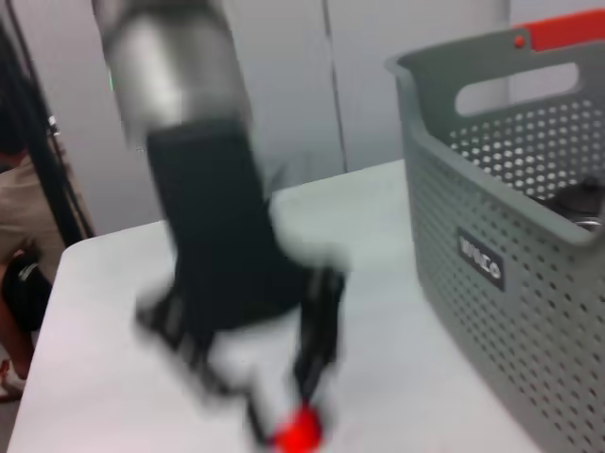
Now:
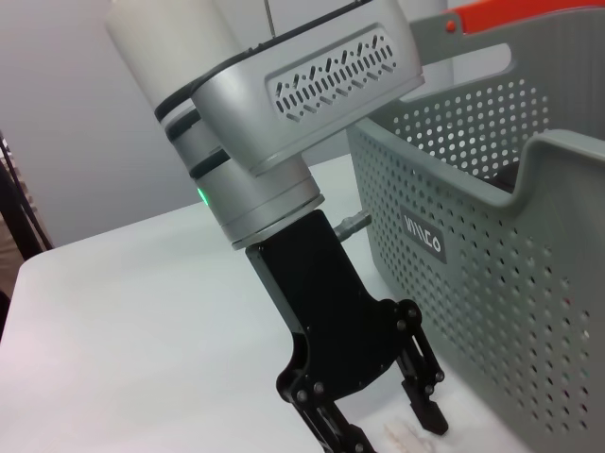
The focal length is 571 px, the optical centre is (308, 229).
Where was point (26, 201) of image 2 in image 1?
[70, 185]
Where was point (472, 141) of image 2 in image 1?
[529, 159]
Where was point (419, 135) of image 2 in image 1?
[475, 150]
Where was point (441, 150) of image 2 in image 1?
[497, 167]
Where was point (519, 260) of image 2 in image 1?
[588, 298]
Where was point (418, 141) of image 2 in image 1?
[474, 156]
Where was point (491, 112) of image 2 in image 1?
[552, 132]
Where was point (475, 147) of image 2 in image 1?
[531, 166]
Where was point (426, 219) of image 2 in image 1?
[486, 243]
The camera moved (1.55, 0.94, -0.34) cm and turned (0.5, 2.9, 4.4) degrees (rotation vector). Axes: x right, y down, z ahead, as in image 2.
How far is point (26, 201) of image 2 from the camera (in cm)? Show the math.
In image 1: (70, 185)
Lens distortion: small
Corrected for the turn = (70, 185) rotated by (-0.5, -2.9, -4.4) degrees = (33, 209)
Shift in y = 209 - 201 = 8 px, too small to triangulate
Depth ~ 105.5 cm
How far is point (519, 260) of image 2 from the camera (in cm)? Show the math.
In image 1: (588, 298)
Lens distortion: small
Corrected for the turn = (588, 298) rotated by (-0.5, -2.9, -4.4) degrees = (558, 281)
Shift in x = 558 - 519 = 39 px
Pixels from centre = 558 - 308 = 250 px
Depth = (focal length * move right - pixels from centre * move ahead) / shift = (571 * 1.55 - 250 * (-0.34)) / 39 = (885.05 - (-85)) / 39 = 970.05 / 39 = 24.9 cm
